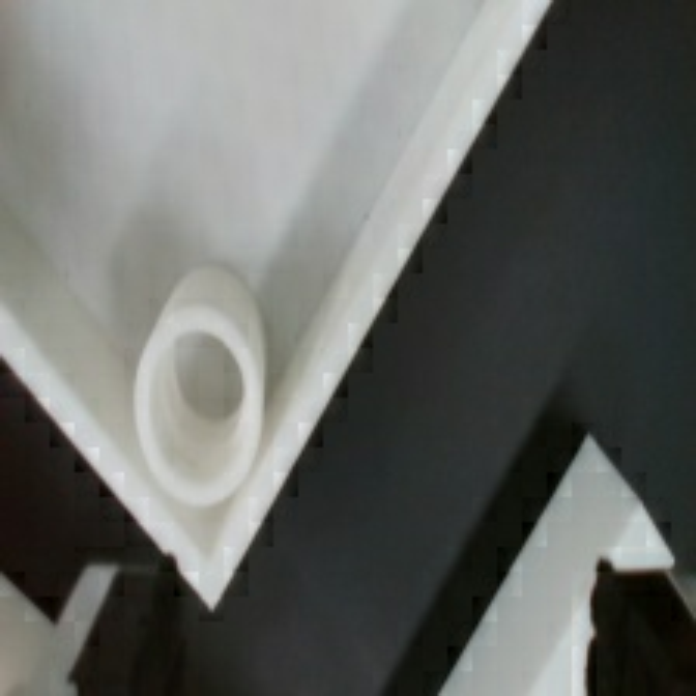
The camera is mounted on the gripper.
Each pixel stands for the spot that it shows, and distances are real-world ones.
dist point (125,278) to point (520,548): 15.0 centimeters
point (116,414) camera range: 14.9 centimeters
range point (116,414) to point (38,352): 2.3 centimeters
point (184,119) camera depth: 14.5 centimeters
sensor-to-point (38,352) distance: 13.3 centimeters
estimated depth of point (284,225): 15.5 centimeters
proximity winner point (125,278) vs point (520,548): point (125,278)
